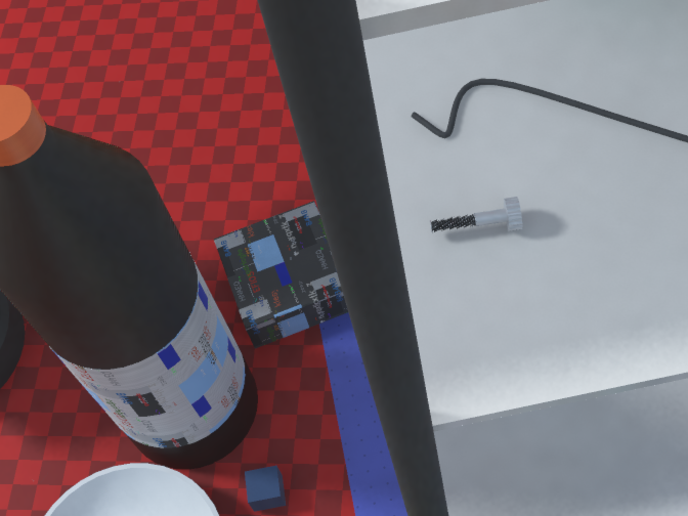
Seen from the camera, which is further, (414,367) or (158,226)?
(158,226)

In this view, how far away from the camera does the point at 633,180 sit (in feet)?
1.537

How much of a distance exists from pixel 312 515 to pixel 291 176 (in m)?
0.254

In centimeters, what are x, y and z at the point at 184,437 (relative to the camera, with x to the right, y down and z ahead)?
(-9.5, 10.7, 64.2)

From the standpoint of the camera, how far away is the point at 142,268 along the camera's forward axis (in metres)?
0.503

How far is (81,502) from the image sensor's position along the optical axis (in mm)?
666

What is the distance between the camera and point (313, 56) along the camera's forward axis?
219 millimetres

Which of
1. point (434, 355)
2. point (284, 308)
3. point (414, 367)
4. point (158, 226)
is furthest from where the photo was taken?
point (284, 308)

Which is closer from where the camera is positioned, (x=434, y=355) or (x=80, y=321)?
(x=434, y=355)

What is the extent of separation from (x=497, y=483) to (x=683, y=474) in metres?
0.110

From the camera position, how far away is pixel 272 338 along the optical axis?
71.8cm

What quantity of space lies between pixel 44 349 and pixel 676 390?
0.420 meters

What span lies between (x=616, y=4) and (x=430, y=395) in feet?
0.728

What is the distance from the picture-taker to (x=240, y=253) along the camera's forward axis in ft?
2.379

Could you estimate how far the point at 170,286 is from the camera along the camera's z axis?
0.533 metres

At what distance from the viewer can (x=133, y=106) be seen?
84.4 centimetres

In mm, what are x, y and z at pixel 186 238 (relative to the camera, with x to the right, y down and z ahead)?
(-113, -14, 775)
